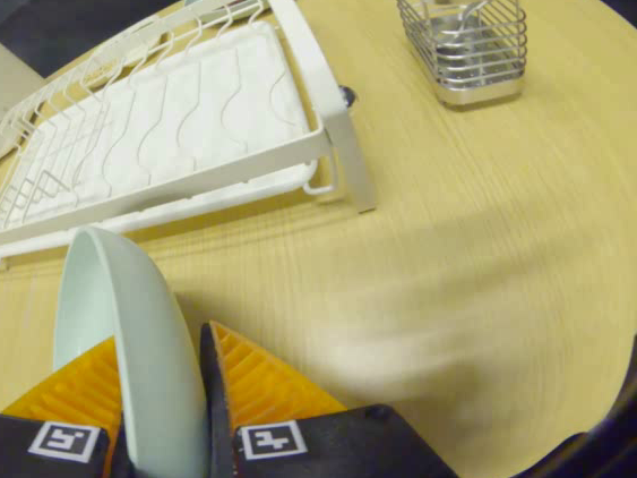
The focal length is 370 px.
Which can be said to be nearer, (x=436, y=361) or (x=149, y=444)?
(x=149, y=444)

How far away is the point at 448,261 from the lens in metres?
0.195

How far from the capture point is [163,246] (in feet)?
0.810

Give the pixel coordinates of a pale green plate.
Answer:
[132,356]

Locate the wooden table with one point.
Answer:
(517, 220)

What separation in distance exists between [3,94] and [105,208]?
1.615 ft

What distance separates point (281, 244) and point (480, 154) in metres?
0.148

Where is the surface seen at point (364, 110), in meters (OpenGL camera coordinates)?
(0.041, 0.107, -0.263)

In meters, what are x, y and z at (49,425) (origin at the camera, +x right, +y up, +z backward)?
(-0.056, -0.057, -0.059)

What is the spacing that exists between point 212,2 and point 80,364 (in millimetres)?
346

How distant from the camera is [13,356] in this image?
0.227 metres

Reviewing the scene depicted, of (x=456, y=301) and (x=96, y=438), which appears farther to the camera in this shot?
(x=456, y=301)

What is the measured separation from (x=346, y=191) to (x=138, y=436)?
0.636ft

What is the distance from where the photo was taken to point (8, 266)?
28.6cm

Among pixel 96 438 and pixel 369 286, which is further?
pixel 369 286

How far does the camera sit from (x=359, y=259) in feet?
0.689

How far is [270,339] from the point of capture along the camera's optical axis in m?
0.198

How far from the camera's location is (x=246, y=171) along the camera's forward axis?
0.169m

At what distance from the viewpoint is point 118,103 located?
35.0 cm
